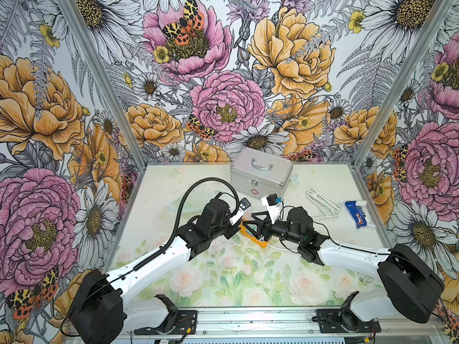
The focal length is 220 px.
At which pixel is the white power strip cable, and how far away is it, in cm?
(330, 209), 103.1 cm
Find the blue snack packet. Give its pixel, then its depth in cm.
(358, 213), 99.7 cm
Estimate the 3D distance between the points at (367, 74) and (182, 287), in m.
1.106
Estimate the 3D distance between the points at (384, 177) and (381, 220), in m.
0.205
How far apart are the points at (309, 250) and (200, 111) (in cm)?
75.7
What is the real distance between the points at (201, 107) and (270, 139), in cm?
37.8
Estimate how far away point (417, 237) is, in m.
0.855
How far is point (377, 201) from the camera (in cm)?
111.3
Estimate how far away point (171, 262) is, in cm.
51.9
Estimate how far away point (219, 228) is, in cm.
66.0
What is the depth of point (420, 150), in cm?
83.5
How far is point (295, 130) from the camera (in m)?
1.113
